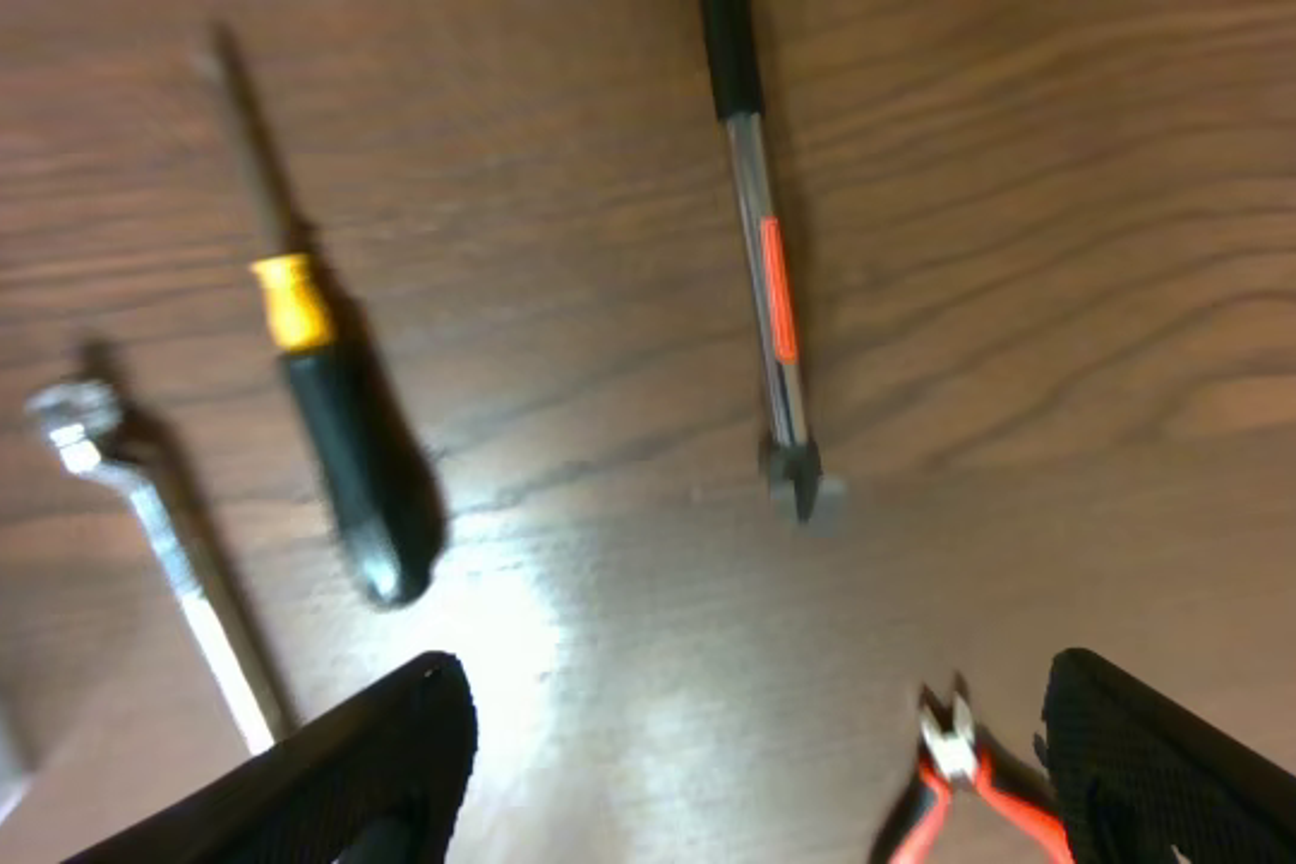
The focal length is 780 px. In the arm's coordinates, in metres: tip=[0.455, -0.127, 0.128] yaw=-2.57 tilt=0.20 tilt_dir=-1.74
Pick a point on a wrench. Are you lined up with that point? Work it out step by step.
Wrench: pixel (75, 409)
Spot straight below the gripper: (682, 415)
Gap right in the image ≈ -0.161 m
Gap up in the image ≈ 0.006 m
Image right, in the arm's axes = (cos(yaw), sin(yaw)) = (cos(-2.57), sin(-2.57)) = (-0.841, -0.541)
Image up, in the arm's axes = (-sin(yaw), cos(yaw)) = (0.541, -0.841)
Move = gap right * image right + gap up * image up = -0.161 * (-0.841, -0.541) + 0.006 * (0.541, -0.841) = (0.139, 0.082) m
Goal = tip + move = (0.455, -0.127) + (0.139, 0.082) = (0.594, -0.045) m
Distance to move = sqrt(0.139^2 + 0.082^2) = 0.161 m
Lined up (within 0.02 m)? 0.161 >= 0.02, so no
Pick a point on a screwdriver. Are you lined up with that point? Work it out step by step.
Screwdriver: pixel (380, 526)
Spot straight below the gripper: (682, 415)
Gap right in the image ≈ -0.084 m
Gap up in the image ≈ -0.025 m
Image right, in the arm's axes = (cos(yaw), sin(yaw)) = (cos(-2.57), sin(-2.57)) = (-0.841, -0.541)
Image up, in the arm's axes = (-sin(yaw), cos(yaw)) = (0.541, -0.841)
Move = gap right * image right + gap up * image up = -0.084 * (-0.841, -0.541) + (-0.025) * (0.541, -0.841) = (0.057, 0.066) m
Goal = tip + move = (0.455, -0.127) + (0.057, 0.066) = (0.512, -0.061) m
Distance to move = sqrt(0.057^2 + 0.066^2) = 0.087 m
Lined up (within 0.02 m)? 0.087 >= 0.02, so no
